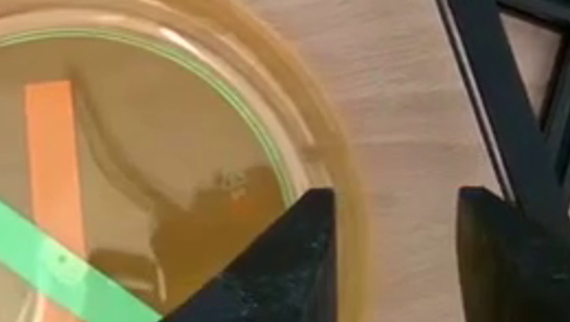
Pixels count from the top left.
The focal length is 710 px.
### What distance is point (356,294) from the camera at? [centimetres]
~19.2 centimetres.

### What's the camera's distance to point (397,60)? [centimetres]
~20.3 centimetres.

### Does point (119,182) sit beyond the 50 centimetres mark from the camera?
No.

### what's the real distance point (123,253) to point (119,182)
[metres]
~0.018 metres.

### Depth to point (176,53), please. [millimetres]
~195 millimetres.

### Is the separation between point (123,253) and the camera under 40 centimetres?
Yes.

